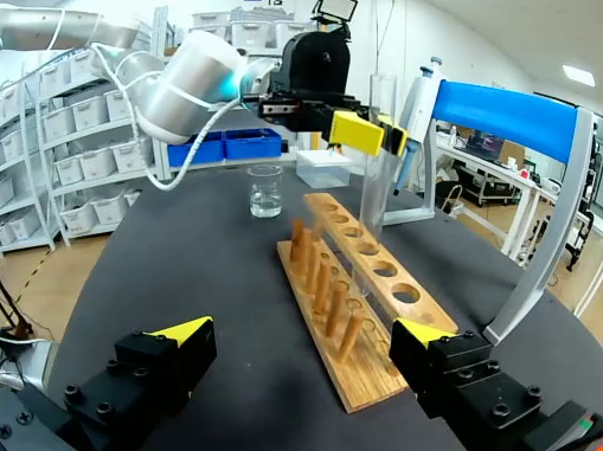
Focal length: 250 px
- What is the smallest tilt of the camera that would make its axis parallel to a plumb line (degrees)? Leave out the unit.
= 61
